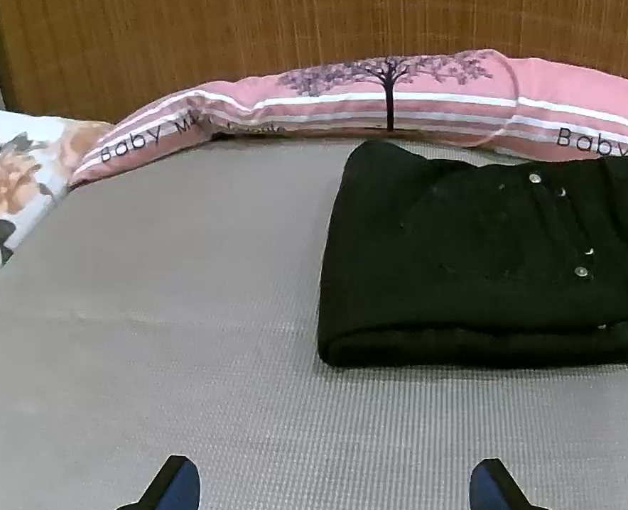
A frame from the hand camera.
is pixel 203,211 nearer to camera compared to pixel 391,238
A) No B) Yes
A
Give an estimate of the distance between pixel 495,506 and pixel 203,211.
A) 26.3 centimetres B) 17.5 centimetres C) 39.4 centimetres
C
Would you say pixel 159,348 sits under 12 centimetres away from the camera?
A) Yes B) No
B
